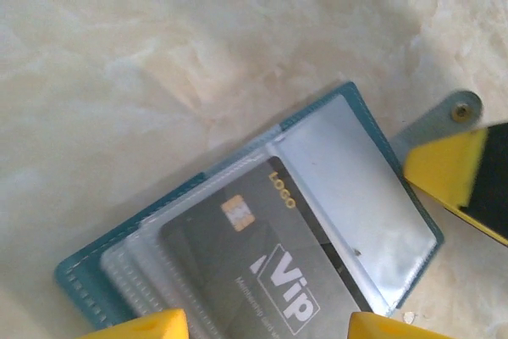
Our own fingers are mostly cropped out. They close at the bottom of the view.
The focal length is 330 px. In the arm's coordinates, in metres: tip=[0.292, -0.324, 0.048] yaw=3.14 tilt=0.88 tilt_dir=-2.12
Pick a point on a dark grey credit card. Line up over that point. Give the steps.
Dark grey credit card: pixel (262, 271)
Going straight down, the gripper lands at: (235, 323)
Error right in the image ~ 0.010 m
Error up in the image ~ 0.017 m
Image right, in the arm's axes = (cos(yaw), sin(yaw)) = (cos(3.14), sin(3.14)) = (-1.000, 0.002)
Image up, in the arm's axes = (-sin(yaw), cos(yaw)) = (-0.002, -1.000)
Move = error right * image right + error up * image up = 0.010 * (-1.000, 0.002) + 0.017 * (-0.002, -1.000) = (-0.010, -0.017) m
Target = tip + move = (0.292, -0.324) + (-0.010, -0.017) = (0.282, -0.341) m
Distance to move = sqrt((-0.010)**2 + (-0.017)**2) = 0.01972 m
Lined up before moving (within 0.02 m)? 0.01972 < 0.02, so yes
